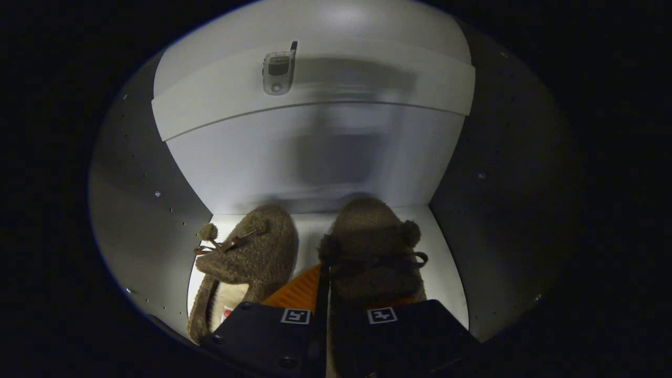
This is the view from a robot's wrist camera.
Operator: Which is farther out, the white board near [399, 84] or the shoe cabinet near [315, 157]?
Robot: the shoe cabinet
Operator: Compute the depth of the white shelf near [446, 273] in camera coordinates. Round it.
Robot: approximately 15 cm
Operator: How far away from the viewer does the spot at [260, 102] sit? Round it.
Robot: approximately 11 cm
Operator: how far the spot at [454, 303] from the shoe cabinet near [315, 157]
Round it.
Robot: approximately 24 cm
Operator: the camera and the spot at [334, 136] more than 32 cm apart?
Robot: no
